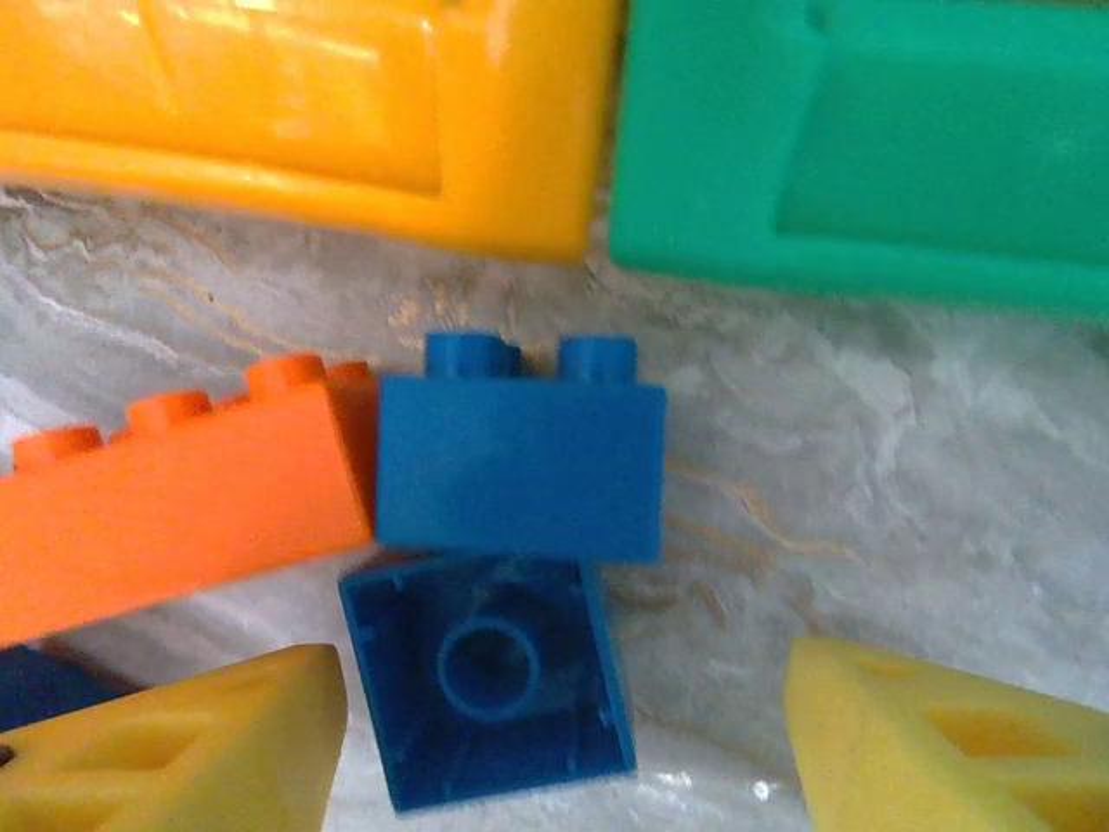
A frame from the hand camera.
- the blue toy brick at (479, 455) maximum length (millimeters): 31
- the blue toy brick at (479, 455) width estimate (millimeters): 20
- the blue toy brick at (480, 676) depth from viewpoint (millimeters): 92
